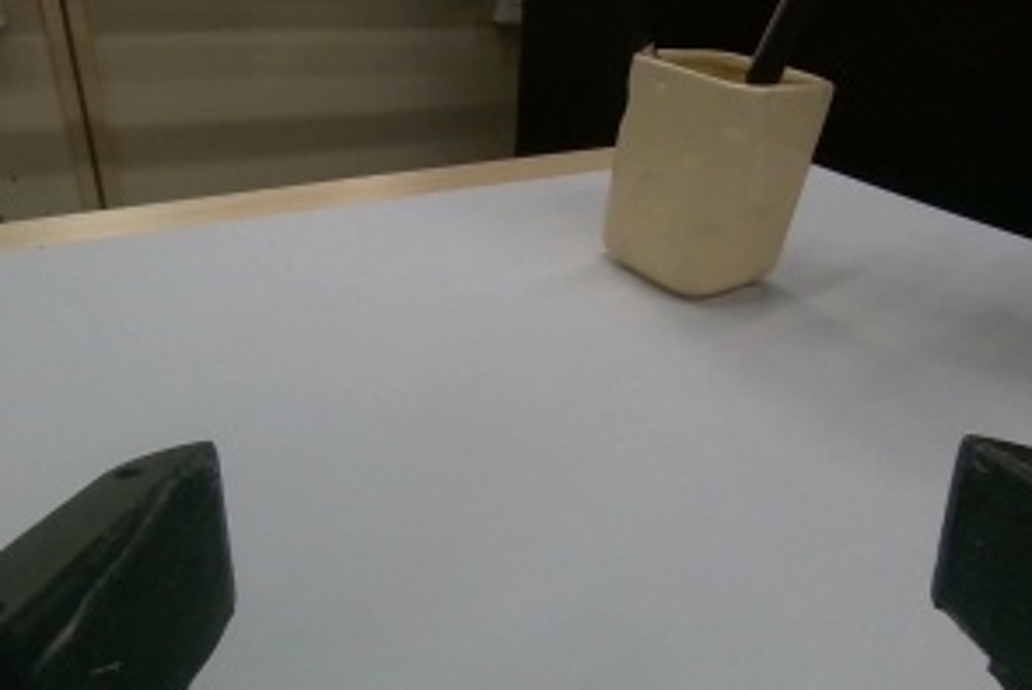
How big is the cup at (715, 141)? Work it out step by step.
True size ≈ 13.7 cm
Edges: (675, 293), (738, 56)
Apparent size = √((738 − 675)² + (293 − 56)²) = 245 px
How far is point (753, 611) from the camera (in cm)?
22.8
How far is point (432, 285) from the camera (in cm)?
38.6
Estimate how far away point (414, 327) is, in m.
0.348
